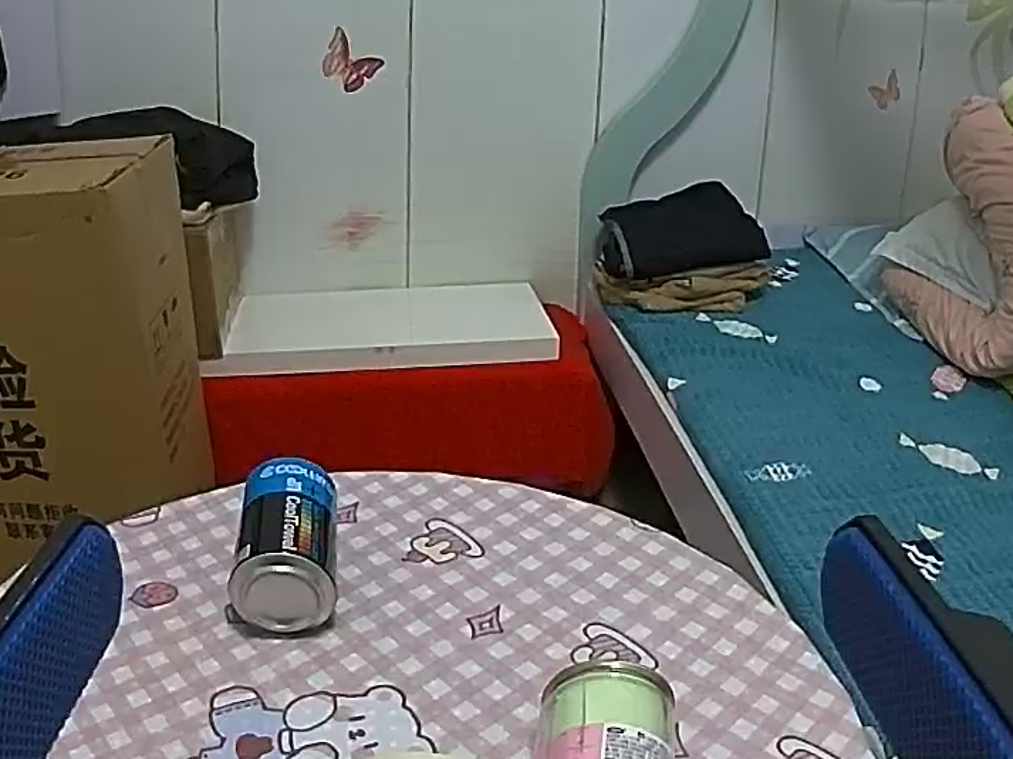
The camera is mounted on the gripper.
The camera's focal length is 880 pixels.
Operator: How far should the jaws open to grab the blue can?
Robot: 5.7 centimetres
